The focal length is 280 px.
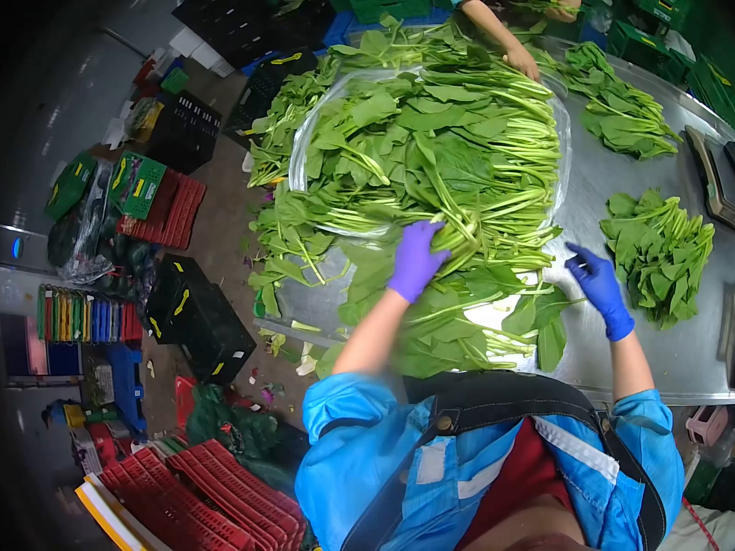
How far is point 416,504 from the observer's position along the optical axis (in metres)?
0.16

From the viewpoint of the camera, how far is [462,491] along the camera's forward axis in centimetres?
15.3

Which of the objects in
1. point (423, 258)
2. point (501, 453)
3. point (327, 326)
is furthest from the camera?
point (327, 326)

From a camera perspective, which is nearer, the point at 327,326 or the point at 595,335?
the point at 595,335

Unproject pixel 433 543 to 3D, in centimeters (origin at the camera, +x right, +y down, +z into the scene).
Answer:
(4.1, 18.4, 12.5)

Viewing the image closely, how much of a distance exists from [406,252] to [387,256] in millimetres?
106

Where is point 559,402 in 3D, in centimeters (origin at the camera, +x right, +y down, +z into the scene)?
(19.9, 13.1, 22.4)

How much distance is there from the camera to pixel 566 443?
0.16m

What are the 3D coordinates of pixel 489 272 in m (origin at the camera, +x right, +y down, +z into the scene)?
(0.232, -0.008, 0.505)

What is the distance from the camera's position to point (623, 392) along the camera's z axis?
26.6 cm

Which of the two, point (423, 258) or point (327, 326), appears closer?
point (423, 258)

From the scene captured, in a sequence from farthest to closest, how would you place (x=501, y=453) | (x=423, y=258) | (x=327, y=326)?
(x=327, y=326)
(x=423, y=258)
(x=501, y=453)

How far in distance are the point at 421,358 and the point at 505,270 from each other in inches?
9.20

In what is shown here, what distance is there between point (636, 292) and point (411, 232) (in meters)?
0.50

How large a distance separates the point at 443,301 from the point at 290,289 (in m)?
0.38

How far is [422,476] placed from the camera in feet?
0.59

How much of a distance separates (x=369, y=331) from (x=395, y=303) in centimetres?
5.8

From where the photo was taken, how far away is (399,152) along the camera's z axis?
49.5 centimetres

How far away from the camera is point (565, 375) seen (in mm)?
447

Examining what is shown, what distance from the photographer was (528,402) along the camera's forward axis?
23.7 centimetres

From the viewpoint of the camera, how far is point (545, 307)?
0.48 metres

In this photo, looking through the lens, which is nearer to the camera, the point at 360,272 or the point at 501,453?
the point at 501,453

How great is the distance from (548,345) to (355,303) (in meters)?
0.42
